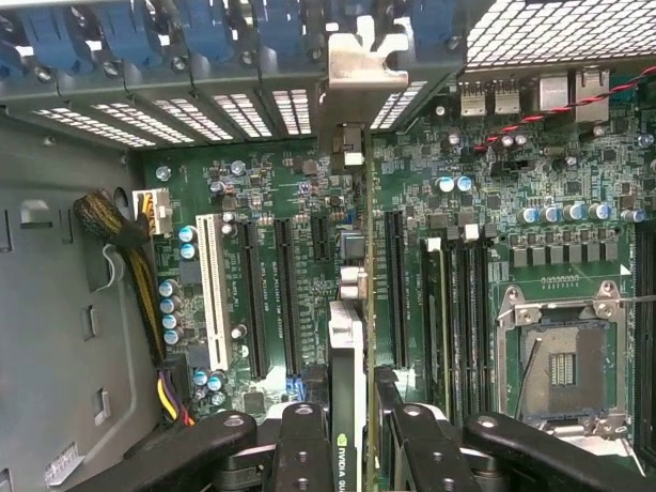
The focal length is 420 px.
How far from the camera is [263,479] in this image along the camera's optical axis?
0.095 meters

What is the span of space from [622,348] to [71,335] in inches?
11.40

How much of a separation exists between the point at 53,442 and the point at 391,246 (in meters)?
0.175

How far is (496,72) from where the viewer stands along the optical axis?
201 millimetres

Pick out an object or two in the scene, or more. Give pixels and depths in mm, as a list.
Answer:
- gpu (345, 353): 134 mm
- blue retainer clips (198, 20): 111 mm
- motherboard (274, 203): 237 mm

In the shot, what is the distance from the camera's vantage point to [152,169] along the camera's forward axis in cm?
23.6

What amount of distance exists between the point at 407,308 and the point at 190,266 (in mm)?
125

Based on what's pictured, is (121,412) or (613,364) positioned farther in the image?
(613,364)

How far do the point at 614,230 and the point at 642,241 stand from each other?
1.5 cm

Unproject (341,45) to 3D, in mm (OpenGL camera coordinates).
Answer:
(4, 58, -121)

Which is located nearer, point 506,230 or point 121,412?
point 121,412

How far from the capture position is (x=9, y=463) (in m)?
0.132

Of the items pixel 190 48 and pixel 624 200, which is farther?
pixel 624 200

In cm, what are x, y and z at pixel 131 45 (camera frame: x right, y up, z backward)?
(-5.3, 5.5, -11.4)

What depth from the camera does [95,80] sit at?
125mm

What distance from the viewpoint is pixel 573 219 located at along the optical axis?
0.765 ft

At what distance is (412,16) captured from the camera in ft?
0.376

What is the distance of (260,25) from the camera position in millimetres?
114
